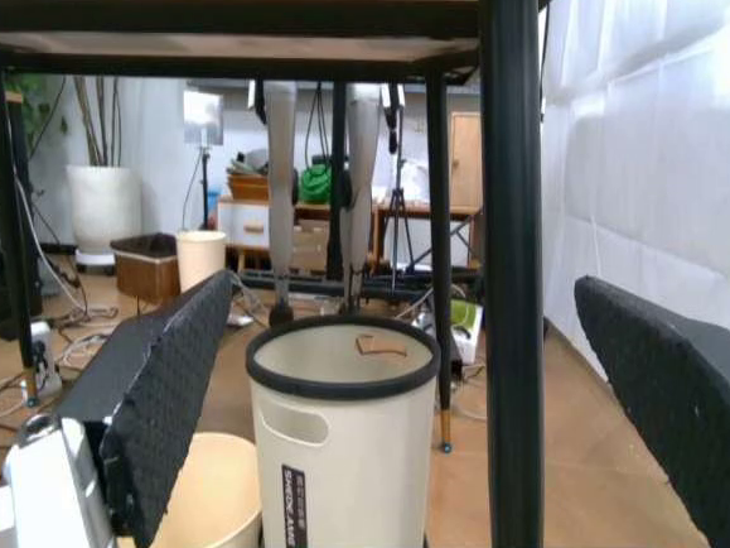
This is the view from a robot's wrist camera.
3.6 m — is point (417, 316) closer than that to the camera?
Yes
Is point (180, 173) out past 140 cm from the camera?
Yes
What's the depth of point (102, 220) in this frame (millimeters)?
2429 mm
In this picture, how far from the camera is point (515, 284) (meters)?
0.343 m
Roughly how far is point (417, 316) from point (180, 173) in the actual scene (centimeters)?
184.1 cm
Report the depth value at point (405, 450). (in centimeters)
41.7 cm
